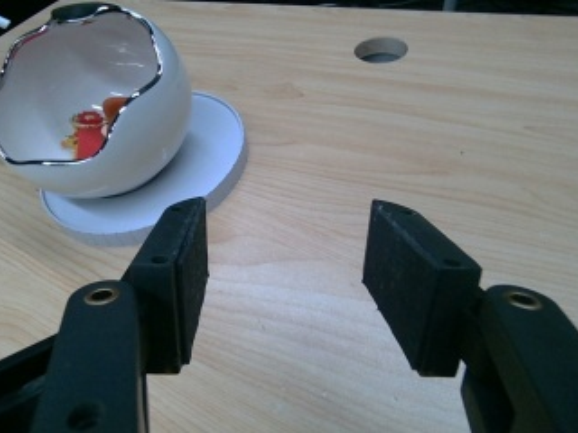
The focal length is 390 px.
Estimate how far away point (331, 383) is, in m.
0.193
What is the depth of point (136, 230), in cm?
26.3
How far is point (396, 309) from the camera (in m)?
0.088
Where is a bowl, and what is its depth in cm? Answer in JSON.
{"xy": [85, 103], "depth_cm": 31.8}
